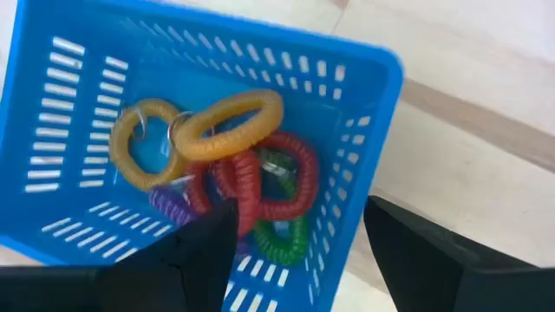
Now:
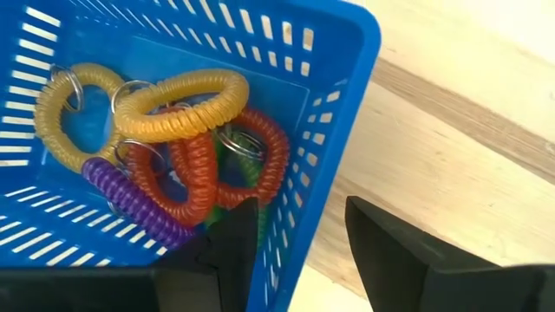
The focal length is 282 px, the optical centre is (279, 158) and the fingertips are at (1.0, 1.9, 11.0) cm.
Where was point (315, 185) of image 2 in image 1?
[352, 198]
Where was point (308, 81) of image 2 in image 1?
[340, 103]
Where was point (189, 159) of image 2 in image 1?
[236, 177]
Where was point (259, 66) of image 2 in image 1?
[295, 92]
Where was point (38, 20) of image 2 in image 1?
[113, 65]
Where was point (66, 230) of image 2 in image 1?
[137, 238]
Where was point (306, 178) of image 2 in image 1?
[343, 192]
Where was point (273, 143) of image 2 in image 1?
[306, 160]
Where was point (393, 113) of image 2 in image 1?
[419, 126]
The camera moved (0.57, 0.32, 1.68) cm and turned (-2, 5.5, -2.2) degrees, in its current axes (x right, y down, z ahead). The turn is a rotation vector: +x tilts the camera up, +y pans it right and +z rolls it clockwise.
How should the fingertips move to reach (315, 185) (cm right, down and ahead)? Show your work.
Match in image 1: (352, 198)
Lens distortion: small, but the point shifts too little to triangulate reliably
Depth: about 8.1 cm
Right of the camera = (x - centre x) * depth / focal length = (315 - 279) * 8.1 / 282 = 1.0 cm
Down from the camera = (y - centre y) * depth / focal length = (185 - 158) * 8.1 / 282 = 0.8 cm
Offset = (right, down, depth) - fingertips = (1.0, 0.8, 8.1) - (1.0, 1.9, 11.0) = (0.0, -1.1, -2.9) cm
Between the fingers? no
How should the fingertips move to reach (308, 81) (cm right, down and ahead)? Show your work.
Match in image 1: (340, 103)
Lens distortion: small
Without the rotation = (340, 103) rotated by (2, -5.5, 2.2) degrees = (315, 96)
Shift in y = 96 - 81 = 15 px
Pixels from centre = 96 - 158 = -62 px
Depth = (focal length * move down - pixels from centre * move ahead) / shift = (282 * 0.32 - (-62) * 1.68) / 15 = (90.24 - (-104.16)) / 15 = 194.4 / 15 = 13.0 cm
Right of the camera = (x - centre x) * depth / focal length = (308 - 279) * 13.0 / 282 = 1.3 cm
Down from the camera = (y - centre y) * depth / focal length = (81 - 158) * 13.0 / 282 = -3.5 cm
Offset = (right, down, depth) - fingertips = (1.3, -3.5, 13.0) - (1.0, 1.9, 11.0) = (0.3, -5.4, 2.0) cm
Between the fingers? no
